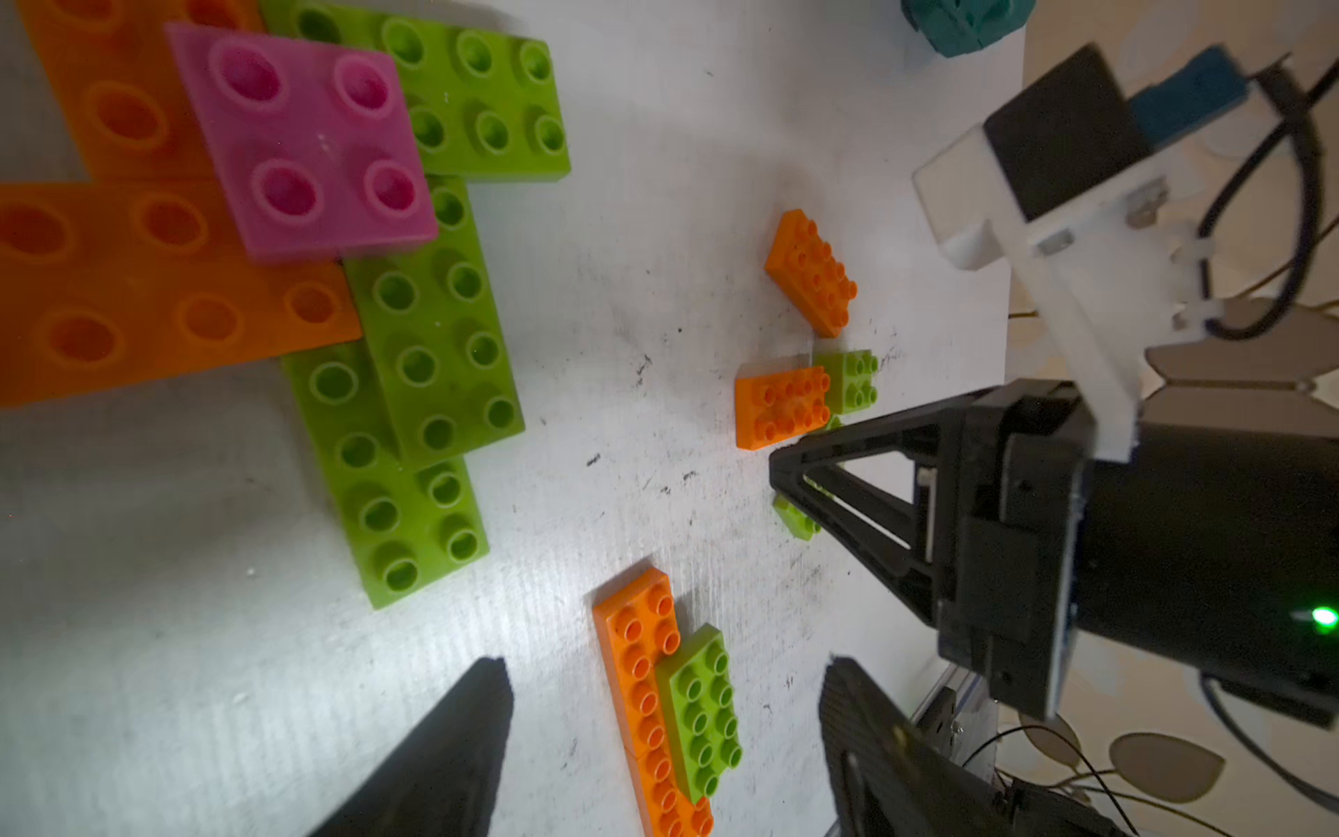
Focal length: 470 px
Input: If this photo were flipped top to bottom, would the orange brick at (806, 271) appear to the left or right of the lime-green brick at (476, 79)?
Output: right
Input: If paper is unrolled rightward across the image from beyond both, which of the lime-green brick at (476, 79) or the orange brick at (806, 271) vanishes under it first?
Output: the lime-green brick
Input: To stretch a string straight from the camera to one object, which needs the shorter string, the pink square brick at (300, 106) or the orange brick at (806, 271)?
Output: the pink square brick
